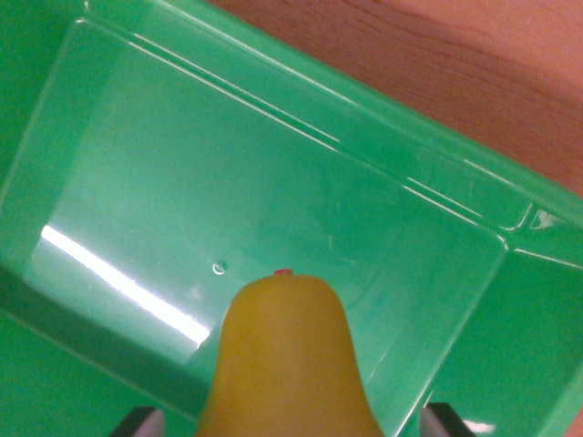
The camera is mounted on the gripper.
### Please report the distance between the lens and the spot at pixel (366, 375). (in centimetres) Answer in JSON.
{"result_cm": 40.5}

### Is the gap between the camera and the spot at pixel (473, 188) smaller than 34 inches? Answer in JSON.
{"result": true}

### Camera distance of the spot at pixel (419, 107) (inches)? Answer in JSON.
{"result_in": 14.9}

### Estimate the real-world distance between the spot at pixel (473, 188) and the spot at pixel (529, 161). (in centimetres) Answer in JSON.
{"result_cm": 4.3}

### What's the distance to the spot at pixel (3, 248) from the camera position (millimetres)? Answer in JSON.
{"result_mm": 429}

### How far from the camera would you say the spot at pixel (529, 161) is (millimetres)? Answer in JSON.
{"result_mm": 374}

